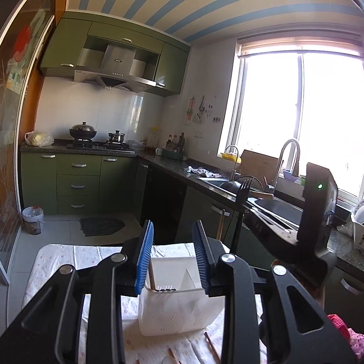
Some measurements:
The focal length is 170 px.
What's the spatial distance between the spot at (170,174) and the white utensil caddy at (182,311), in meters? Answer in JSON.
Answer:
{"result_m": 1.14}
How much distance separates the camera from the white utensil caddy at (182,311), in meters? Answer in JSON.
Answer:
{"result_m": 0.19}
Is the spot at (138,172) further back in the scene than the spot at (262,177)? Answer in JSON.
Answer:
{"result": true}
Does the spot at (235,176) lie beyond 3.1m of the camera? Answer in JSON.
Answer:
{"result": false}
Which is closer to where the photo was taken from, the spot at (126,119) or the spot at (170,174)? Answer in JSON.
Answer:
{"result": "spot at (170,174)"}
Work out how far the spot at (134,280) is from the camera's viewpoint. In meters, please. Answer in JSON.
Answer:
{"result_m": 0.07}
